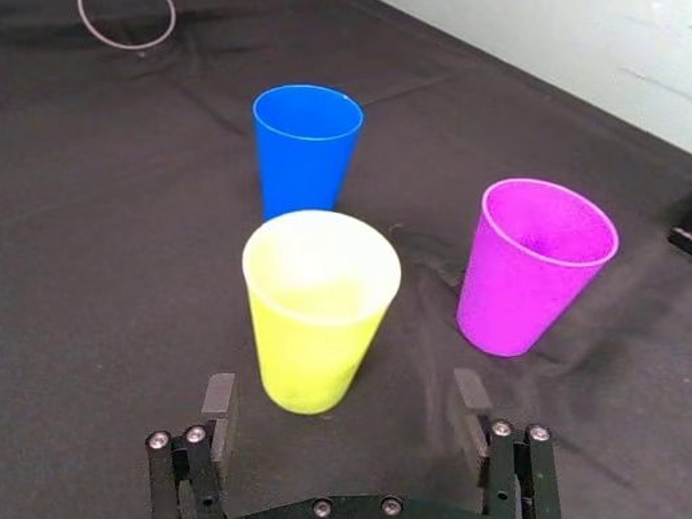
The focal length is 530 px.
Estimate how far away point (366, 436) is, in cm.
24.6
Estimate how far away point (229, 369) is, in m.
0.27
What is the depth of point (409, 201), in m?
0.39
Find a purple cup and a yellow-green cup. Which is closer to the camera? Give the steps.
Purple cup: at (543, 240), depth: about 28.8 cm
Yellow-green cup: at (321, 269), depth: about 24.8 cm
Comparison: 24.8 < 28.8
Closer: yellow-green cup
